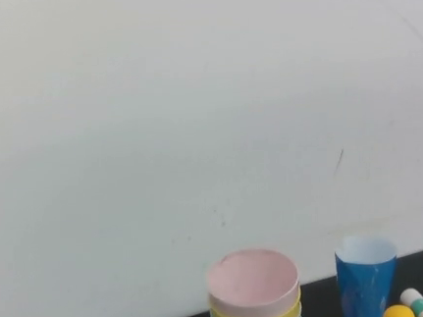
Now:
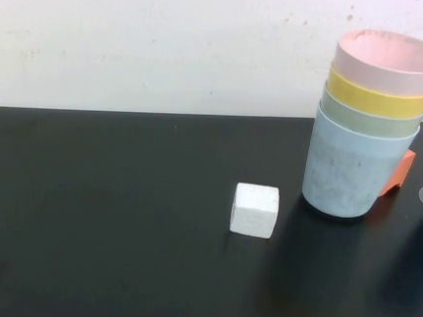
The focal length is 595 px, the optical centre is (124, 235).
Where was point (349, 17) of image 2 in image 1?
[223, 223]
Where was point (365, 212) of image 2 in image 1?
out of view
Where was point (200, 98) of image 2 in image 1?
out of view
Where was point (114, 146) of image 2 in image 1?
out of view
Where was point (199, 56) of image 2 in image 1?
[110, 288]
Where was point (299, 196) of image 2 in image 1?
out of view
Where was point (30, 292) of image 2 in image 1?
out of view
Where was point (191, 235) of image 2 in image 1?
out of view
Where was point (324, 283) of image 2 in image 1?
out of view
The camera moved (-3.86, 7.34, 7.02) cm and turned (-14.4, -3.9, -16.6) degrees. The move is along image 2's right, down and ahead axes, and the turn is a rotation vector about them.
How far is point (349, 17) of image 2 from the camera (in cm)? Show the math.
Same point in image 1: (223, 223)
Lens distortion: small
With the camera's turn undone = (223, 223) rotated by (14.4, 3.9, 16.6) degrees = (290, 107)
Shift in y = 107 - 17 = 90 px
Pixels from centre = 107 - 235 = -128 px
Depth = (focal length * move down - pixels from centre * move ahead) / shift = (595 * 7.34 - (-128) * 7.02) / 90 = (4367.3 - (-898.56)) / 90 = 5265.86 / 90 = 58.5 cm
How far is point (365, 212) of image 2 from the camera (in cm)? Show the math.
Same point in image 1: out of view, so can't triangulate
Estimated depth ~ 52.5 cm
